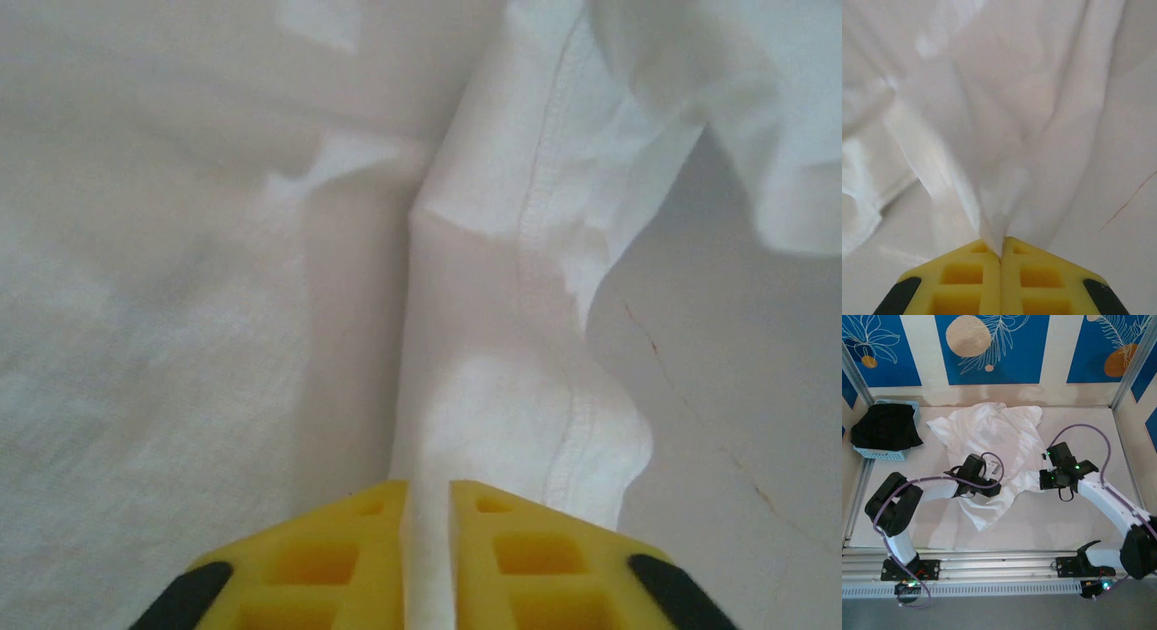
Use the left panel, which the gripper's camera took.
Lateral offset direction of the stitched hem @ (x=537, y=198) relative to the TCP: left or right?

Right

With 3.6 centimeters more along my pointing direction, would I still be short of the stitched hem @ (x=537, y=198)?

Yes

In the tool frame, where vertically is the stitched hem @ (x=537, y=198) compared with the gripper's line of pointing, in cm?

Up by 4.1 centimeters

